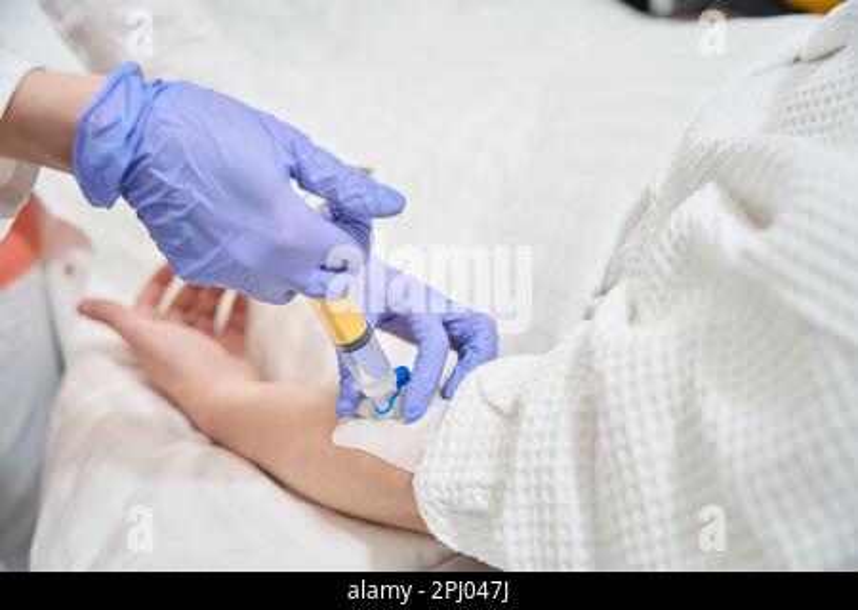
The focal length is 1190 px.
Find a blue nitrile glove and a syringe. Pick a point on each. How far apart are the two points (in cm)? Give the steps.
Blue nitrile glove: at (224, 185), depth: about 69.2 cm
Syringe: at (359, 347), depth: about 70.7 cm
Gap across the image: about 12.3 cm
Depth gap = 70.7 - 69.2 = 1.5 cm
Straight-line distance = sqrt(gap across the image^2 + depth gap^2) = sqrt(12.3^2 + 1.5^2) = 12.4 cm
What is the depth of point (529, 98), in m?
0.95
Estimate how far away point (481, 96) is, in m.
0.98
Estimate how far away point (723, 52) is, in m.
0.88
